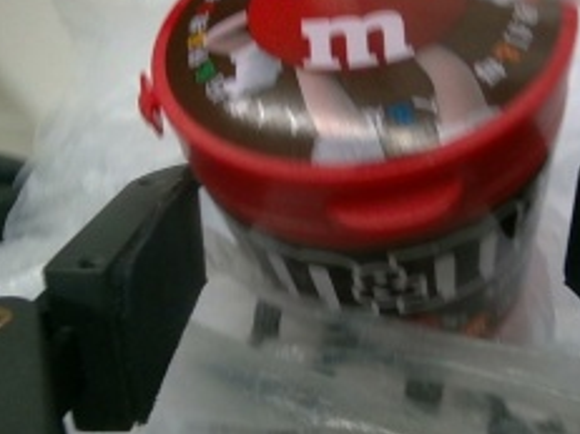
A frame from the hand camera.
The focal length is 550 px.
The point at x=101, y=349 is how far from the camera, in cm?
Around 7.0 cm.

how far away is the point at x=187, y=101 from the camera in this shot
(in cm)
Roughly 7.5 cm.

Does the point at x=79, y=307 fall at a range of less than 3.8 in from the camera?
yes

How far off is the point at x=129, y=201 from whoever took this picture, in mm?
Maybe 84 mm.

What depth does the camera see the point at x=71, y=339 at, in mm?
Roughly 68 mm.

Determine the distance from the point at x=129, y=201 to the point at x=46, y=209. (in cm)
Around 9.2 cm.

